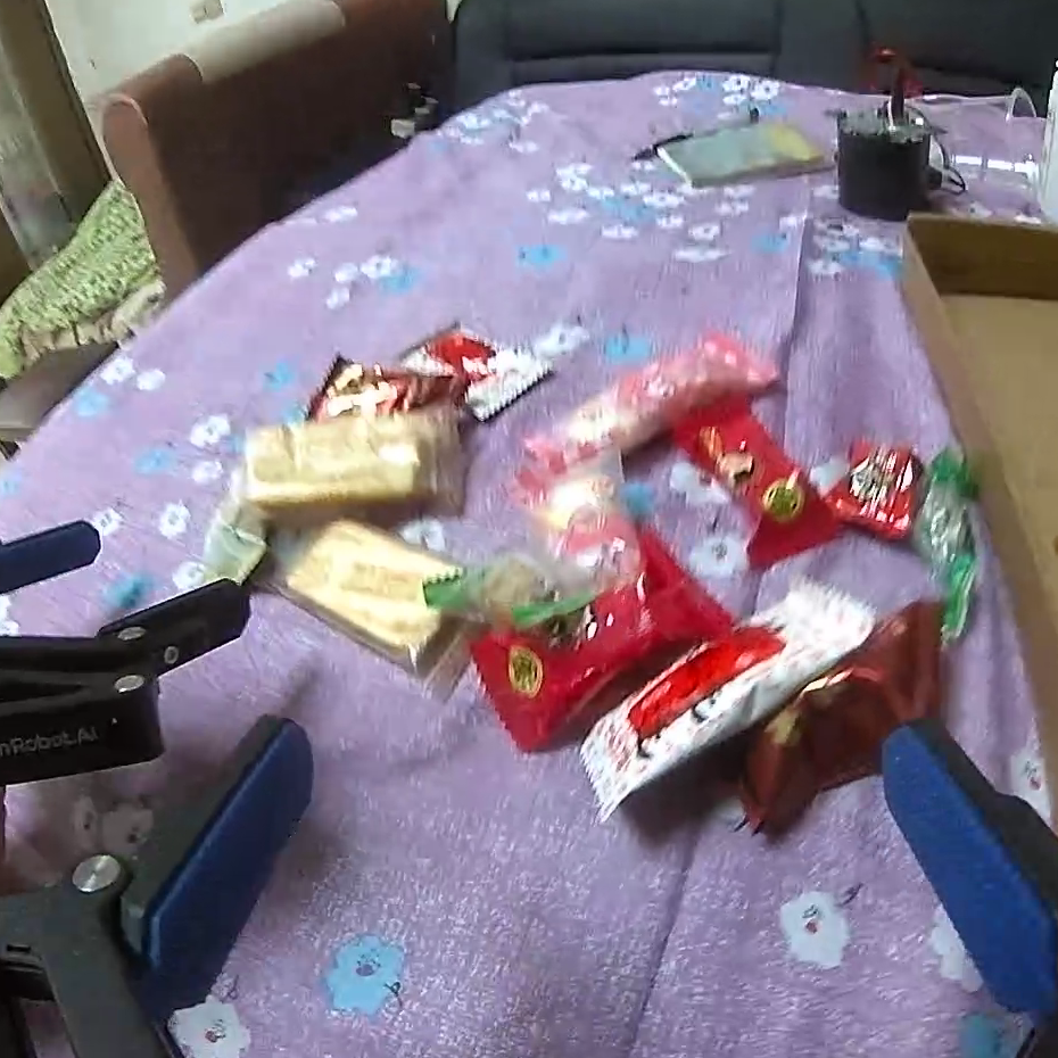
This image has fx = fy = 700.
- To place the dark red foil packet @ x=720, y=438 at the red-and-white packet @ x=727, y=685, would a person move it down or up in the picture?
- Down
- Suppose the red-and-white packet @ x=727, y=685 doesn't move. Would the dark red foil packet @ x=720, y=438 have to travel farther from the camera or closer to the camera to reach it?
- Closer
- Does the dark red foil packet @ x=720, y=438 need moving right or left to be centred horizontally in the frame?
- Left
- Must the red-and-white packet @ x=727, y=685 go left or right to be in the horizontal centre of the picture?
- Left
